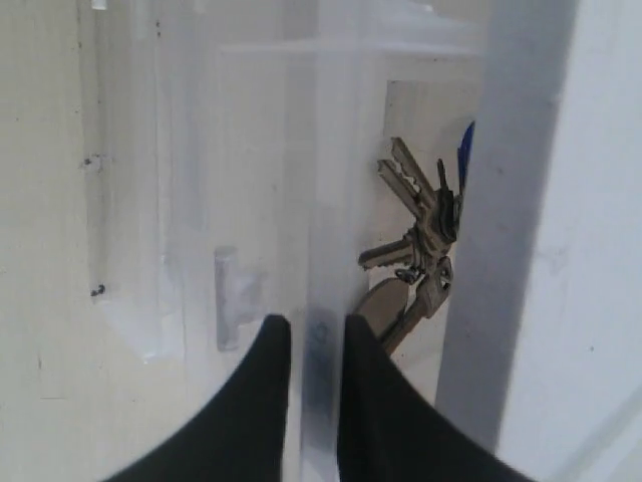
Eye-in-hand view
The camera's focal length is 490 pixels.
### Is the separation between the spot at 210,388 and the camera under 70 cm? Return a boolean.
True

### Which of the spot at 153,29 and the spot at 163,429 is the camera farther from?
The spot at 163,429.

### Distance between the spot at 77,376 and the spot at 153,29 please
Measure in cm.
Around 20.6 cm.

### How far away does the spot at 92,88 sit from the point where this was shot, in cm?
Around 27.2 cm.

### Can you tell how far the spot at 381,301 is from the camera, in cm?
Around 19.7 cm.

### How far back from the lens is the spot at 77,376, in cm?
Around 29.6 cm.

